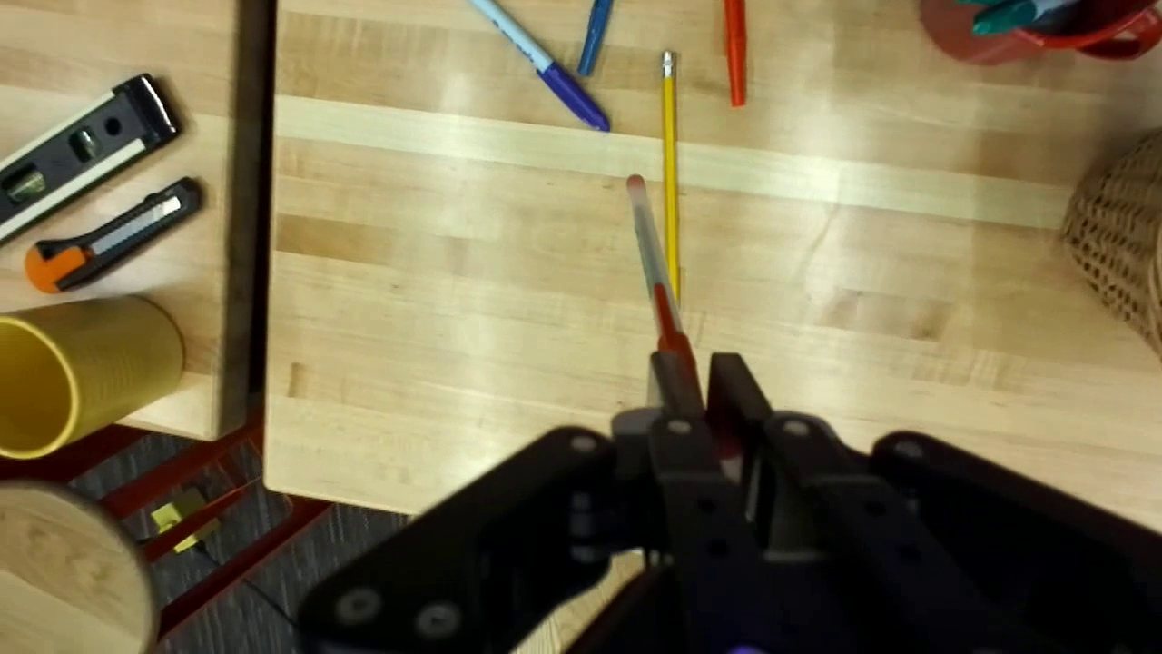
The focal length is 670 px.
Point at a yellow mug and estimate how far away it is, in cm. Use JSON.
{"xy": [91, 352], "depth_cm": 40.3}
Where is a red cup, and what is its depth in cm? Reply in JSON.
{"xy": [1111, 33], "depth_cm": 31.1}
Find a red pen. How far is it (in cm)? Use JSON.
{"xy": [732, 60], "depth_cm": 39.9}
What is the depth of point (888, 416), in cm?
43.8
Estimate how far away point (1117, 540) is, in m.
0.097
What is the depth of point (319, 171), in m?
0.450
